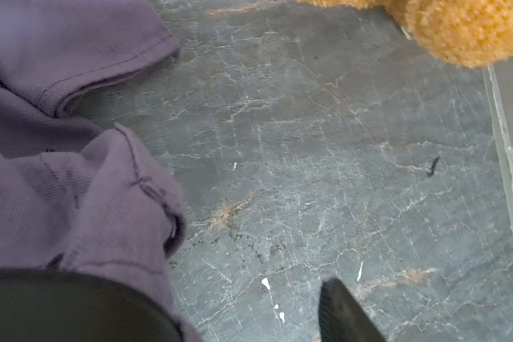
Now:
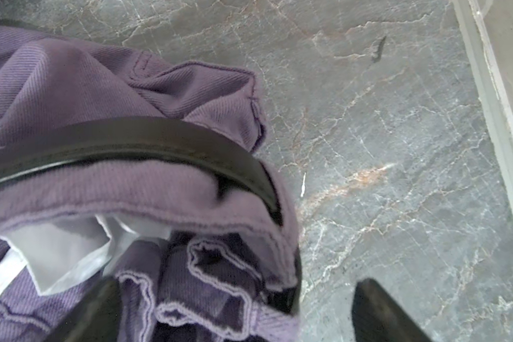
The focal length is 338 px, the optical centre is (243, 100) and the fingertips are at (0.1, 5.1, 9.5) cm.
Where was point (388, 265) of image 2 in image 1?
out of view
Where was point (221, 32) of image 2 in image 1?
[308, 124]
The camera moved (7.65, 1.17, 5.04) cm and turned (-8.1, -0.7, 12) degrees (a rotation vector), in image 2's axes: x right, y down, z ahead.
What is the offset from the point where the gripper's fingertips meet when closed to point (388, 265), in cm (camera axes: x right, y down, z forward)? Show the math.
In image 1: out of view, so can't triangulate
Depth ≈ 23.2 cm
Right of the camera ≈ 10.0 cm
Down from the camera ≈ 10.6 cm
Offset = (right, down, depth) - fingertips = (10.0, 10.6, 23.2) - (0.1, 5.1, 9.5) = (9.9, 5.5, 13.7) cm
Between the fingers? no
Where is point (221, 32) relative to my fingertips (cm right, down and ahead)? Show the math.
In image 1: (308, 124)
Lens distortion: small
Corrected for the turn = (308, 124) rotated by (8.1, 0.7, -12) degrees = (311, 62)
Shift in x = 311 - 221 = 90 px
Pixels from centre = 311 - 243 = 68 px
Depth = (focal length * move right - pixels from centre * move ahead) / shift = (338 * 7.65 - 68 * 5.04) / 90 = (2585.7 - 342.72) / 90 = 2242.98 / 90 = 24.9 cm
Right of the camera ≈ -1.7 cm
Down from the camera ≈ -4.7 cm
Offset = (right, down, depth) - fingertips = (-1.7, -4.7, 24.9) - (0.1, 5.1, 9.5) = (-1.8, -9.8, 15.4) cm
Between the fingers? no
